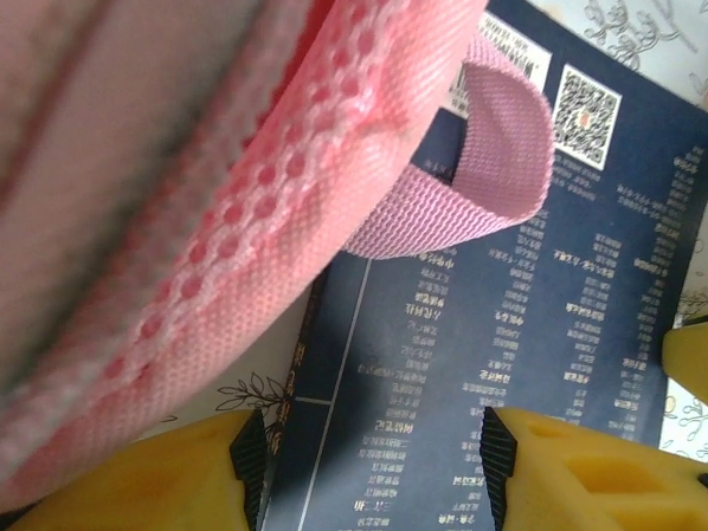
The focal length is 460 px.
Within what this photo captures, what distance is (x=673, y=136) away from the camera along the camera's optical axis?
152 millimetres

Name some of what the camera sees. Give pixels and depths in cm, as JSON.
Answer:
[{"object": "navy booklet", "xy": [517, 332], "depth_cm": 13.3}]

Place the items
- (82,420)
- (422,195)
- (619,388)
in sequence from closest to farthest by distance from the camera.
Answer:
(82,420) < (422,195) < (619,388)

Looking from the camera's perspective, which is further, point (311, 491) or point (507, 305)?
point (507, 305)

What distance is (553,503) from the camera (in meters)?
0.060

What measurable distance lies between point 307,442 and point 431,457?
0.037 m

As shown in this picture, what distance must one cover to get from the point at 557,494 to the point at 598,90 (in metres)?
0.127

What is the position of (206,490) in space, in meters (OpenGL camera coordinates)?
(-0.020, -0.031, -0.064)

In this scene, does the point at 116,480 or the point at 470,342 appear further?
the point at 470,342

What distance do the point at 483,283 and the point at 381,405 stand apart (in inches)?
1.70

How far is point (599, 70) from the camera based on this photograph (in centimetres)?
14.0

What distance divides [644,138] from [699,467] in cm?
11.9

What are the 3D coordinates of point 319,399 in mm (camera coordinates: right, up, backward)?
(-8, -32, -110)

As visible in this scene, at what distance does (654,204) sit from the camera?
15.1 centimetres

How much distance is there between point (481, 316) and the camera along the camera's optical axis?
12.8 centimetres

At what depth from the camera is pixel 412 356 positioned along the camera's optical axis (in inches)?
4.75

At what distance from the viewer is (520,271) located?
0.432 feet

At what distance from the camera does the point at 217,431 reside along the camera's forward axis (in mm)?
81
